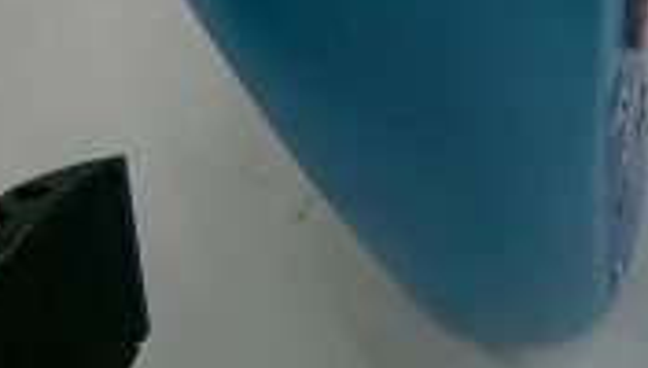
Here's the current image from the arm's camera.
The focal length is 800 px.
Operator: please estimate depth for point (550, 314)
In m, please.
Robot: 0.154 meters
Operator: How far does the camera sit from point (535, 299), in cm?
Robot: 14.6 centimeters
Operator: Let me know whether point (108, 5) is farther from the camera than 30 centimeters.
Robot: No
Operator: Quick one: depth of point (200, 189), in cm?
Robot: 20.7 centimeters
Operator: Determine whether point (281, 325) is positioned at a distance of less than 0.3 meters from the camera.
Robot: Yes
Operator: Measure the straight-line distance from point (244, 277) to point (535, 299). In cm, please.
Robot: 7.5 centimeters
